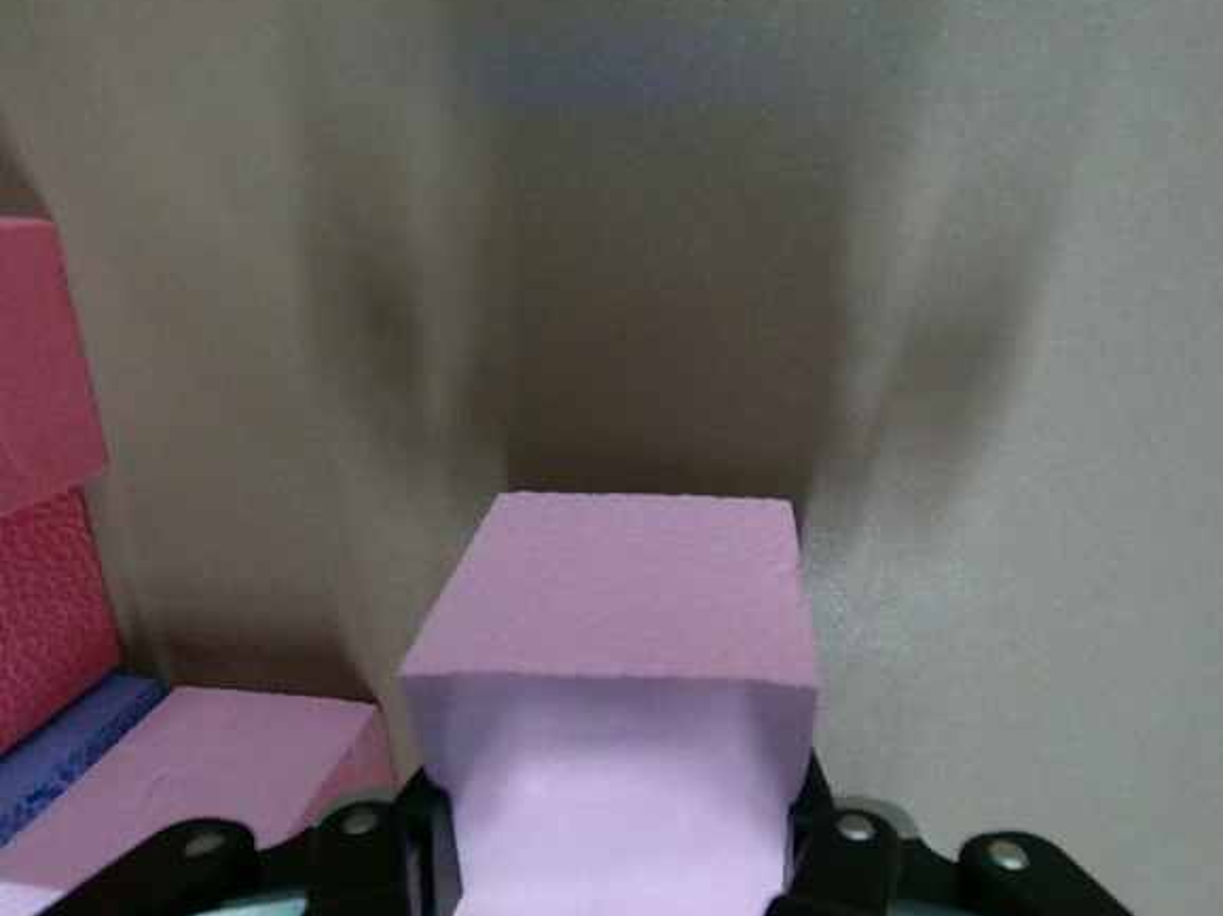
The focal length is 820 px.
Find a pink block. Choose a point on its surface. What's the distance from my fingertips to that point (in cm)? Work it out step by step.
Where the fingertips would meet: pixel (632, 778), depth: about 16.4 cm
Pink block: pixel (53, 453), depth: about 18.4 cm
Ahead = object depth - fingertip depth = 18.4 - 16.4 = 2.0 cm
Right of the fingertips: about -13.2 cm
Down from the fingertips: about -6.5 cm
Total distance = sqrt(ahead^2 + right^2 + down^2) = sqrt(2.0^2 + (-13.2)^2 + (-6.5)^2) = 14.8 cm
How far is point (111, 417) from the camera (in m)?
0.194
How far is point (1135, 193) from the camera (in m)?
0.145
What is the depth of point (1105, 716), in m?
0.185
